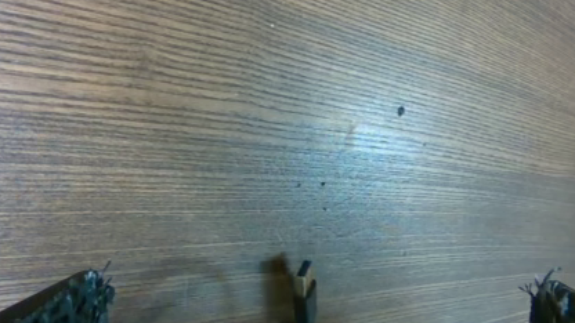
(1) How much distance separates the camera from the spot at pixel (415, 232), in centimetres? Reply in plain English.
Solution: The spot at pixel (415, 232) sits about 26.6 centimeters away.
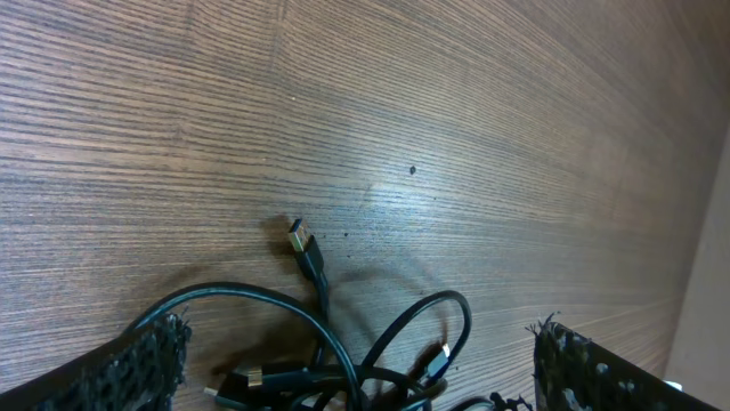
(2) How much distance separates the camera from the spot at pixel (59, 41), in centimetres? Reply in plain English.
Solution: The spot at pixel (59, 41) sits about 12.5 centimeters away.
